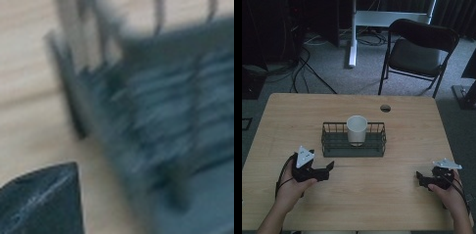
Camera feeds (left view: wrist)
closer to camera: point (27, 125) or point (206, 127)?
Point (206, 127) is nearer.
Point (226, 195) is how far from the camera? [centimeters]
I'd say 18.7 cm.
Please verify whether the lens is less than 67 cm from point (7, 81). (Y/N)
Y
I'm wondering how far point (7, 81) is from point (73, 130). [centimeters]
That's roughly 5.9 cm.
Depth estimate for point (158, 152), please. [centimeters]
Its depth is about 18.7 cm.
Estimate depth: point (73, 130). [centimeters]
About 26.2 cm from the camera.
